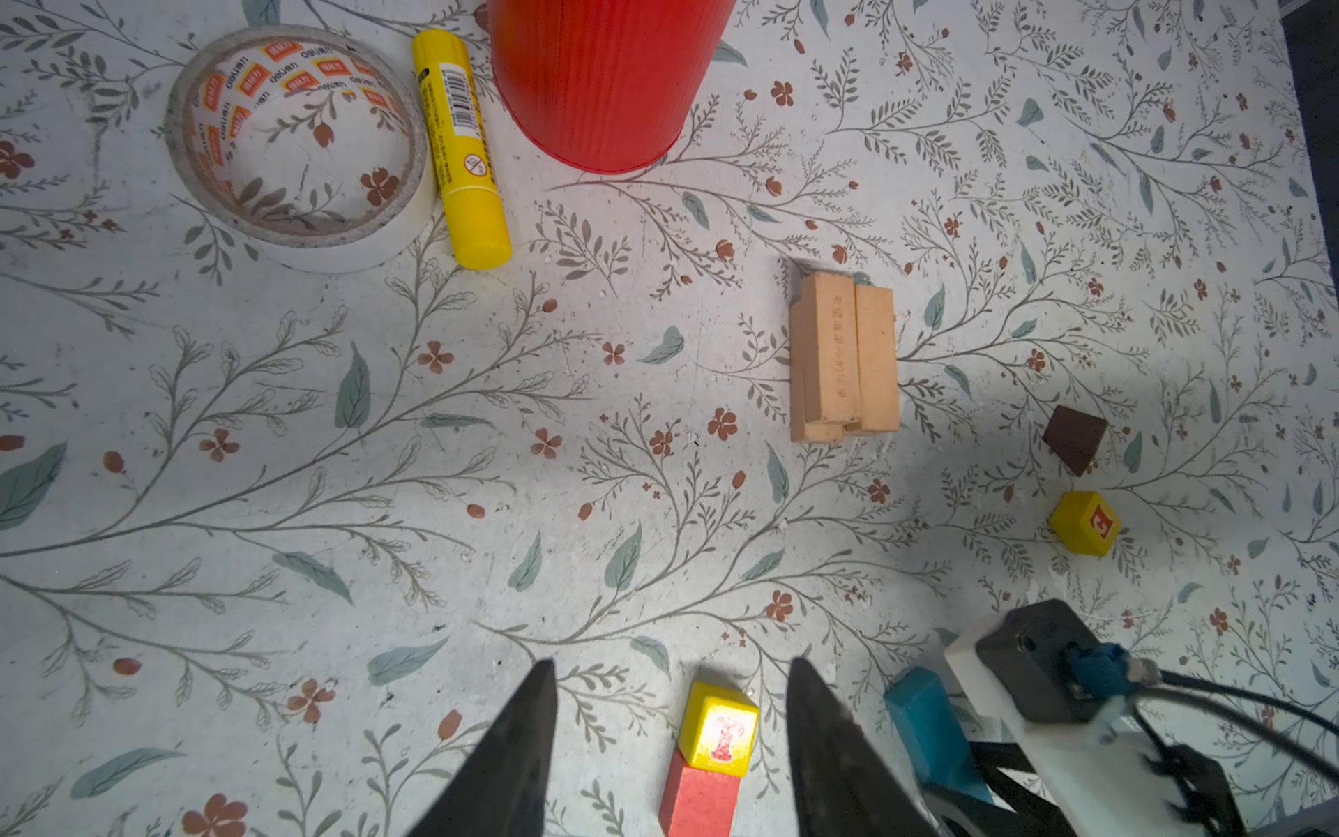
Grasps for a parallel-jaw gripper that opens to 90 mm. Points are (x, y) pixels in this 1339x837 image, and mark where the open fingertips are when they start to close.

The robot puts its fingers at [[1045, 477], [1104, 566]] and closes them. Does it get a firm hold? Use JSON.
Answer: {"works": true}

